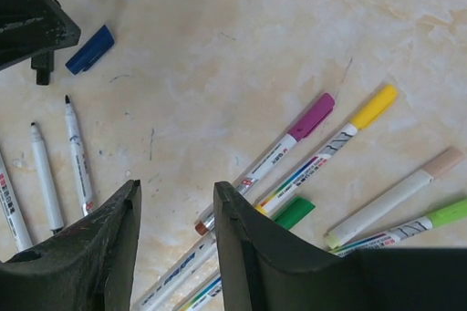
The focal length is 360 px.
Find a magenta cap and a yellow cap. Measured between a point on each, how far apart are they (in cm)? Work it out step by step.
Magenta cap: pixel (304, 127), depth: about 26.6 cm
Yellow cap: pixel (387, 95), depth: about 26.7 cm
Offset in the image plane: about 6.8 cm
Depth offset = 26.7 - 26.6 = 0.1 cm
Distance = sqrt(offset in the image plane^2 + depth offset^2) = sqrt(6.8^2 + 0.1^2) = 6.8 cm
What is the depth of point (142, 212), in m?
0.27
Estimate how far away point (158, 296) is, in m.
0.27
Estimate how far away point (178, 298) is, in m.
0.27
